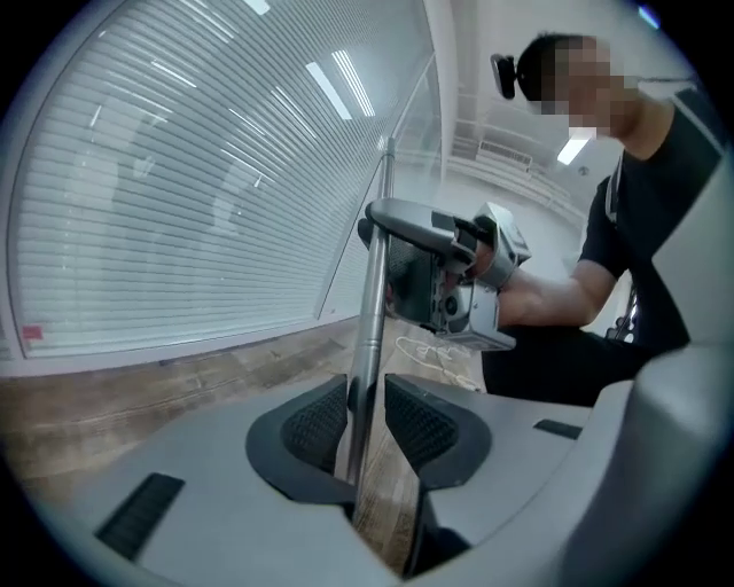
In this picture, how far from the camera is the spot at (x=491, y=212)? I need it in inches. Maybe 5.7 in.
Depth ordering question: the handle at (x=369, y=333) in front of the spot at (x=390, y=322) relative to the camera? yes
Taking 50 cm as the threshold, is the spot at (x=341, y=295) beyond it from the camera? yes
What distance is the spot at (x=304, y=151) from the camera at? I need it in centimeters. Around 44.6 cm.
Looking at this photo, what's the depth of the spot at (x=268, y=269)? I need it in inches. That's 21.4 in.
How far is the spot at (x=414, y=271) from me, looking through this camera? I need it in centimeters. Estimated at 17.3 cm.
